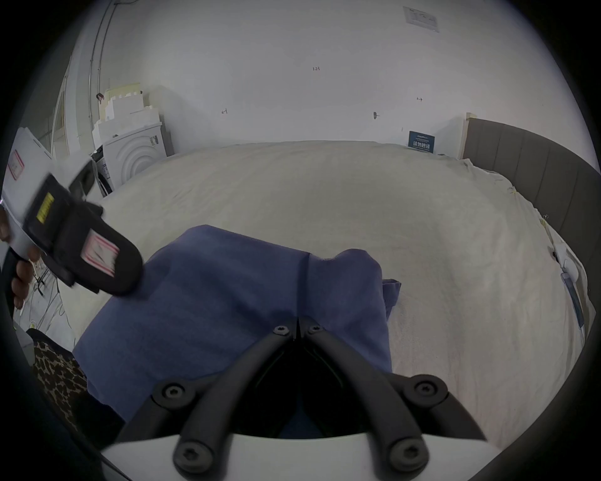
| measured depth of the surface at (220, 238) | 6 in |
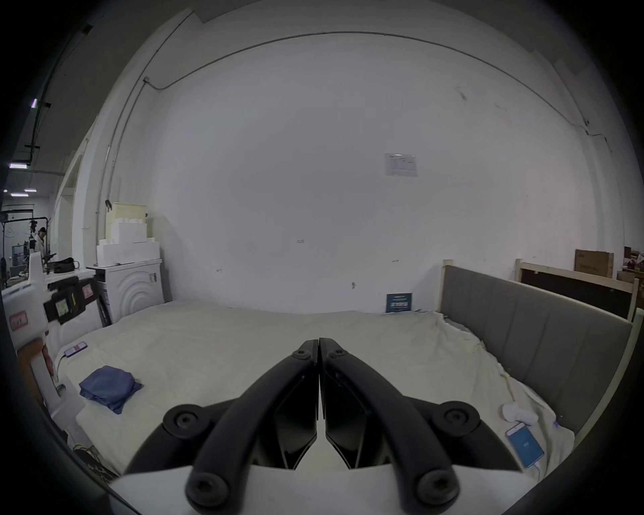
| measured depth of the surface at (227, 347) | 28 in |
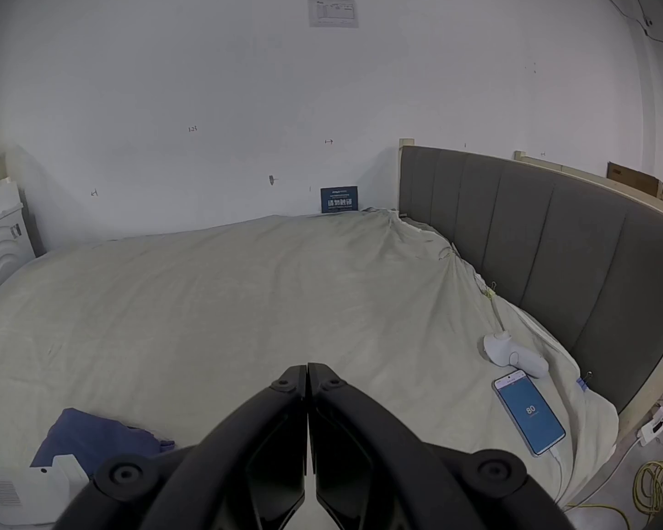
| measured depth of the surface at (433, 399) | 14 in |
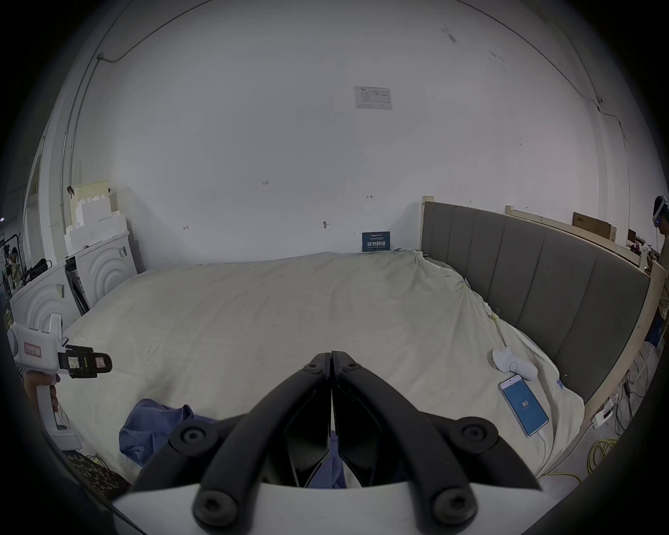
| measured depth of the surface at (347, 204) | 45 in |
